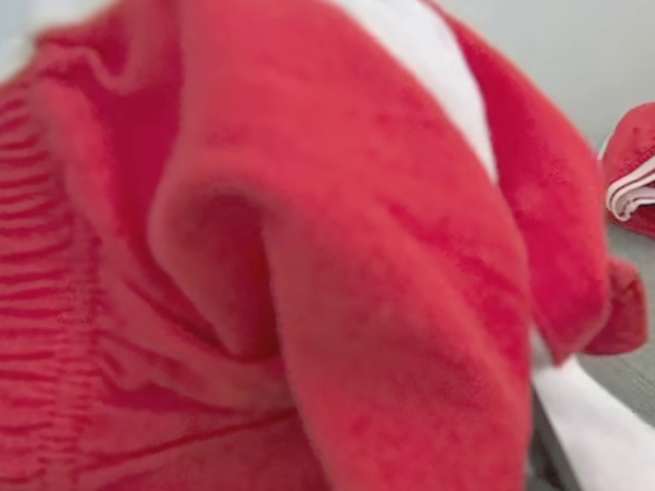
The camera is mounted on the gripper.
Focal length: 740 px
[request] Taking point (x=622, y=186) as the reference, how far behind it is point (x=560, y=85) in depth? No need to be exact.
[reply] 49 centimeters
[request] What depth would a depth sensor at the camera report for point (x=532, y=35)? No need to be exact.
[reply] 92 centimeters
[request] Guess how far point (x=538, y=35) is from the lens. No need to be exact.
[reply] 93 centimeters
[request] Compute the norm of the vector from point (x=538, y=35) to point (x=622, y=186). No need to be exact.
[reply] 49 centimeters
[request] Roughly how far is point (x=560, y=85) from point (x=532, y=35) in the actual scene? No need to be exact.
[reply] 10 centimeters
